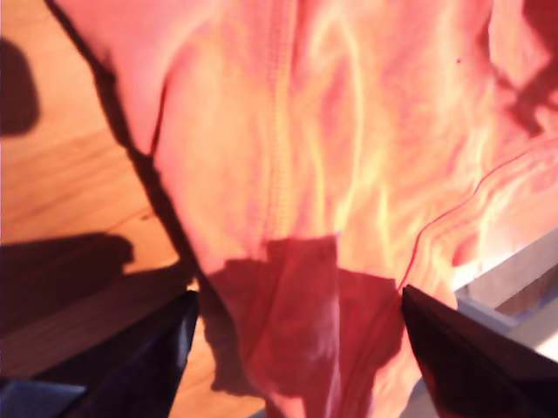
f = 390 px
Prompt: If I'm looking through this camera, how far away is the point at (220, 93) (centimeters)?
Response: 11.8 centimeters

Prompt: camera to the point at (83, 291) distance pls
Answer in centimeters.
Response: 12.1 centimeters

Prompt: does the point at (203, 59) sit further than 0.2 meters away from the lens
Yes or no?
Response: no

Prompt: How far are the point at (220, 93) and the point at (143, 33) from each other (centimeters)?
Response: 2.5 centimeters

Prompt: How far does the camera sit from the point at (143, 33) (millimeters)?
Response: 104 millimeters

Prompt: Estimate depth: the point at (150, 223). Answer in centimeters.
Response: 12.2 centimeters

